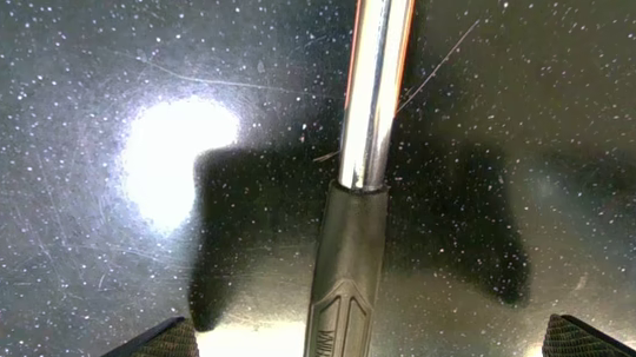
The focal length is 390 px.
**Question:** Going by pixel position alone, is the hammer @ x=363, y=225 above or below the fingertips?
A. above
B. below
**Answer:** A.

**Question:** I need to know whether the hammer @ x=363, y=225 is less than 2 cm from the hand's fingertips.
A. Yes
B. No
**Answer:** B.

